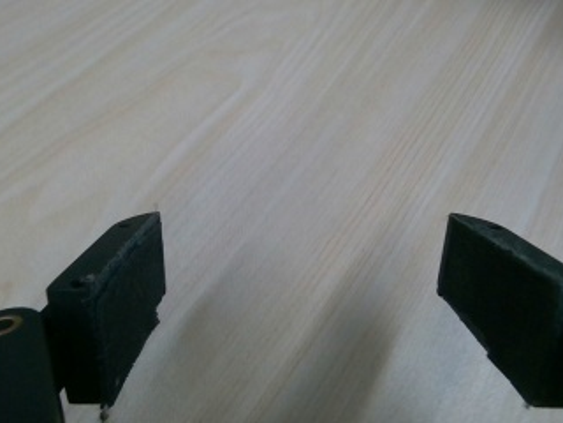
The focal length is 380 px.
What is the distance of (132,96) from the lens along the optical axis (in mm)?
158

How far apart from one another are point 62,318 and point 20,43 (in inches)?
6.46

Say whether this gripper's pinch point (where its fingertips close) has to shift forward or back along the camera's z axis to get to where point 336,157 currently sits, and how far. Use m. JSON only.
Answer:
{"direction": "forward", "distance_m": 0.035}

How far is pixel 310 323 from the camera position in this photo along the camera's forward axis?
0.120 metres

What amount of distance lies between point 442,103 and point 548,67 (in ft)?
0.189

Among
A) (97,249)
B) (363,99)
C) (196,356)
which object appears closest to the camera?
(97,249)

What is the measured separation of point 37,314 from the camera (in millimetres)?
63

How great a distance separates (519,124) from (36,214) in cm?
19.1

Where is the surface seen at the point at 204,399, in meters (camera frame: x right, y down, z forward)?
(-0.022, 0.054, 0.109)

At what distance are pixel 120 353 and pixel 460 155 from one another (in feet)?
0.451

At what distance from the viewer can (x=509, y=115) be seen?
16.2 cm

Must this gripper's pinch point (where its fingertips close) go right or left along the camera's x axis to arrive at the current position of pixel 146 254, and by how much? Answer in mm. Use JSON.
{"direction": "left", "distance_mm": 36}

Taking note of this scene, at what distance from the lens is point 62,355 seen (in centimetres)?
6.5

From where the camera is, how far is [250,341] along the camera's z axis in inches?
4.60

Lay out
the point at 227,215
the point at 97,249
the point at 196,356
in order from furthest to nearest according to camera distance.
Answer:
the point at 227,215 → the point at 196,356 → the point at 97,249

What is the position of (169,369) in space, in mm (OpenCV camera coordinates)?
(-33, 47, 112)

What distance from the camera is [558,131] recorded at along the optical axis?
159mm

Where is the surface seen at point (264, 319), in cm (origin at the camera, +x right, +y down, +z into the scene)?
(-0.5, 3.4, 12.0)

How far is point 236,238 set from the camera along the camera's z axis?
132 millimetres

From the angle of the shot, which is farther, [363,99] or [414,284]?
[363,99]

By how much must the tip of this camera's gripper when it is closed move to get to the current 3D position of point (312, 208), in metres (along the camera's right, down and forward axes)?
(0.005, -0.008, 0.024)

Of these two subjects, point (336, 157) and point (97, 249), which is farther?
point (336, 157)

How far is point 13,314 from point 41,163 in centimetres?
9.7

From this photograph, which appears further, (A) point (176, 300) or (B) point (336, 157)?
(B) point (336, 157)

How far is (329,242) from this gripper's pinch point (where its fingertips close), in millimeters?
22

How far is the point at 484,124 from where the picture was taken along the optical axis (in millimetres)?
159

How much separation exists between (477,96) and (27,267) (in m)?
0.186
